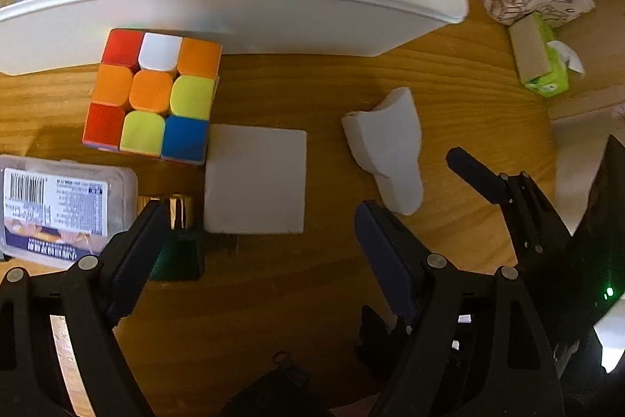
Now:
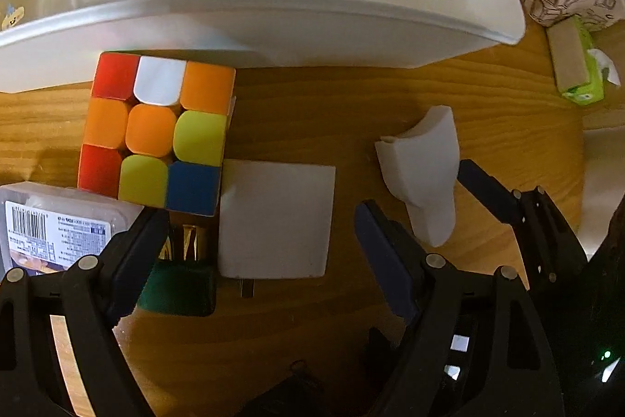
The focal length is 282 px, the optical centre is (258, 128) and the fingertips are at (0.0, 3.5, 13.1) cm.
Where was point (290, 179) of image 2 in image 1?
[266, 140]
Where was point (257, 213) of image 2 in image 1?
[238, 172]
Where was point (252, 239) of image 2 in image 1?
[235, 196]
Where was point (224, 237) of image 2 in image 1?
[209, 197]
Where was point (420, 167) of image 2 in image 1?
[383, 140]
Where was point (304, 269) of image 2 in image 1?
[284, 224]
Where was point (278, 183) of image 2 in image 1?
[256, 145]
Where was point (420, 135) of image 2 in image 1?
[381, 110]
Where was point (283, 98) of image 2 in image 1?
[261, 80]
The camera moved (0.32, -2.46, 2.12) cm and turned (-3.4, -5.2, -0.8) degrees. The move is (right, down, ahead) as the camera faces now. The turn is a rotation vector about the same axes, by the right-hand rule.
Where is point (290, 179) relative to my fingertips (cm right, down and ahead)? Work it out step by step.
In image 1: (266, 140)
Lens distortion: small
Without the rotation = (266, 140) rotated by (3.4, 5.2, 0.8) degrees = (292, 124)
Shift in y = 124 - 179 = -55 px
Pixels from centre = 124 - 128 = -4 px
Depth = (focal length · move down - pixels from centre · move ahead) / shift = (282 · (-2.46) - (-4) · 2.12) / (-55) = (-693.72 - (-8.48)) / (-55) = -685.24 / (-55) = 12.5 cm
Right of the camera = (x - centre x) · depth / focal length = (290 - 258) · 12.5 / 282 = 1.4 cm
Down from the camera = (y - centre y) · depth / focal length = (179 - 128) · 12.5 / 282 = 2.3 cm
From the fingertips = (right, down, depth) - fingertips = (1.4, 2.3, 12.5) - (0.0, 3.5, 13.1) = (1.4, -1.2, -0.6) cm
Between the fingers? maybe
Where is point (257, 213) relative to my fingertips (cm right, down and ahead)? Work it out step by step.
In image 1: (238, 172)
Lens distortion: small
Without the rotation = (238, 172) rotated by (3.4, 5.2, 0.8) degrees = (263, 155)
Shift in y = 155 - 213 = -58 px
Pixels from centre = 155 - 128 = 27 px
Depth = (focal length · move down - pixels from centre · move ahead) / shift = (282 · (-2.46) - 27 · 2.12) / (-58) = (-693.72 - 57.24) / (-58) = -750.96 / (-58) = 12.9 cm
Right of the camera = (x - centre x) · depth / focal length = (257 - 258) · 12.9 / 282 = 0.0 cm
Down from the camera = (y - centre y) · depth / focal length = (213 - 128) · 12.9 / 282 = 3.9 cm
From the fingertips = (right, down, depth) - fingertips = (0.0, 3.9, 12.9) - (0.0, 3.5, 13.1) = (0.0, 0.4, -0.2) cm
Between the fingers? yes
